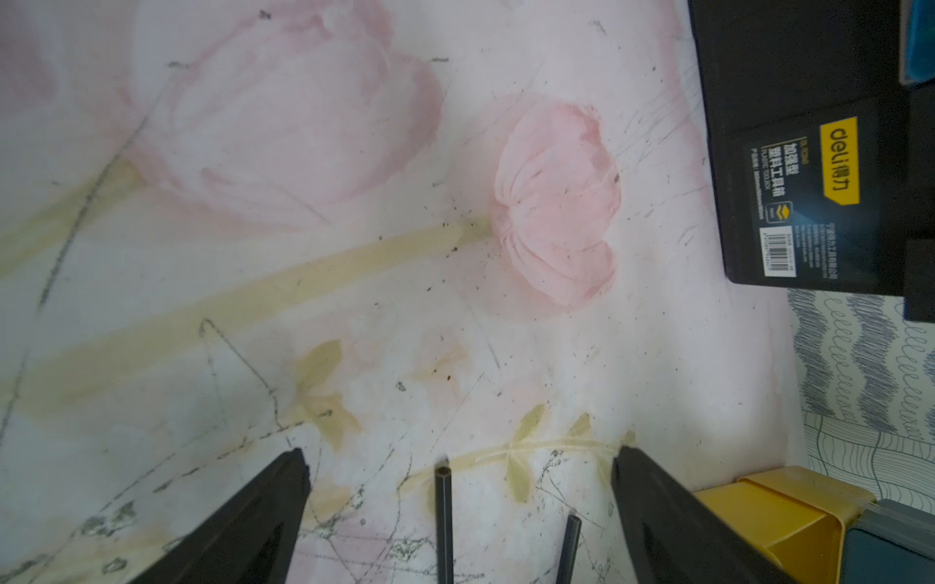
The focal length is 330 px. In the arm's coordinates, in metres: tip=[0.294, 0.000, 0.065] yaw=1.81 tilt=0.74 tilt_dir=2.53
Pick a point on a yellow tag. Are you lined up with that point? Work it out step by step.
Yellow tag: pixel (839, 132)
Spot straight below the gripper: (395, 415)
Gap right in the image: about 0.273 m
Gap up in the image: about 0.141 m
Image right, in the arm's axes = (cos(yaw), sin(yaw)) = (cos(1.81), sin(1.81)) = (-0.237, 0.972)
Image up, in the arm's axes = (-sin(yaw), cos(yaw)) = (-0.972, -0.237)
Move = gap right * image right + gap up * image up = 0.273 * (-0.237, 0.972) + 0.141 * (-0.972, -0.237) = (-0.202, 0.232) m
Goal = tip + move = (0.294, 0.000) + (-0.202, 0.232) = (0.092, 0.232) m
Distance to move = sqrt((-0.202)^2 + 0.232^2) = 0.308 m
Lined up (within 0.02 m)? 0.308 >= 0.02, so no
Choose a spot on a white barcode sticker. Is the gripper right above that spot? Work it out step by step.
White barcode sticker: pixel (777, 244)
Spot straight below the gripper: (395, 415)
Gap right in the image: about 0.308 m
Gap up in the image: about 0.078 m
Image right, in the arm's axes = (cos(yaw), sin(yaw)) = (cos(1.81), sin(1.81)) = (-0.237, 0.972)
Image up, in the arm's axes = (-sin(yaw), cos(yaw)) = (-0.972, -0.237)
Move = gap right * image right + gap up * image up = 0.308 * (-0.237, 0.972) + 0.078 * (-0.972, -0.237) = (-0.149, 0.281) m
Goal = tip + move = (0.294, 0.000) + (-0.149, 0.281) = (0.145, 0.281) m
Distance to move = sqrt((-0.149)^2 + 0.281^2) = 0.318 m
Lined up (within 0.02 m)? 0.318 >= 0.02, so no
